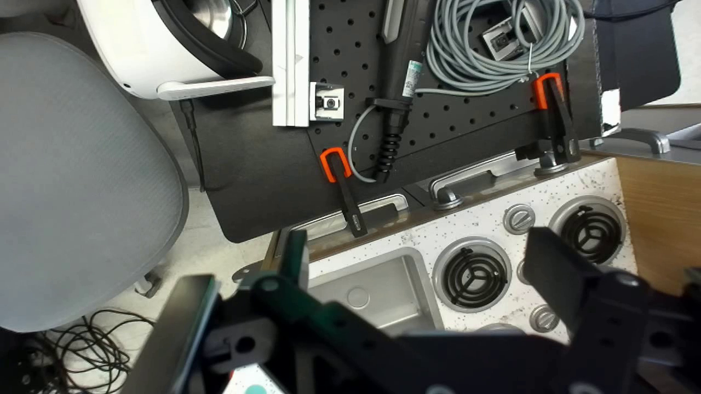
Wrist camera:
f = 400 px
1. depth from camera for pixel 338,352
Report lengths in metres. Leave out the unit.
0.081
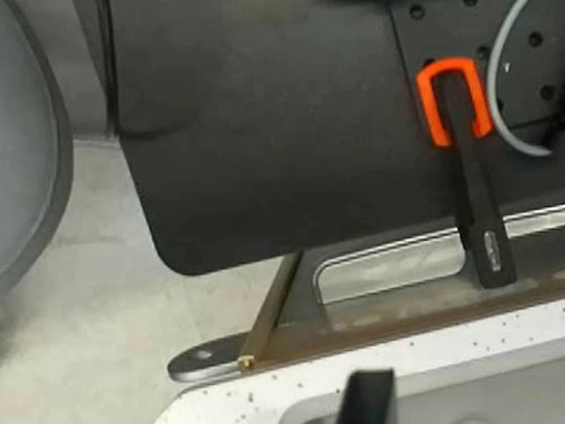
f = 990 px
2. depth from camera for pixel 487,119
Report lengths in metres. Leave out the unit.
0.451
